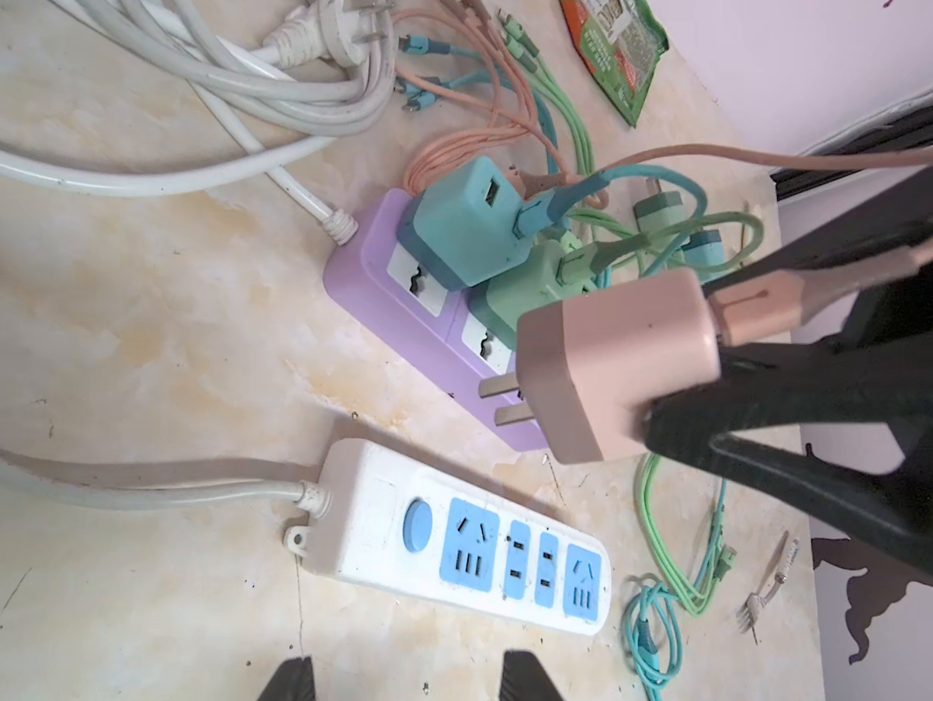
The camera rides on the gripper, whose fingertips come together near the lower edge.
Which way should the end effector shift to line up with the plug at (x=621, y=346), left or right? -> Right.
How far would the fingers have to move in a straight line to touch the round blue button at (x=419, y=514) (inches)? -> 4.9 inches.
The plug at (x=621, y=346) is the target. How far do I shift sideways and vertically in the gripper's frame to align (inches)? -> 2.1 inches to the right, then 1.6 inches up.
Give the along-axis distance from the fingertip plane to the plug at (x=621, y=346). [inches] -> 2.0 inches.
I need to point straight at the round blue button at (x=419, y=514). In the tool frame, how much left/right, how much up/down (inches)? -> 0.3 inches to the right, then 2.1 inches down.
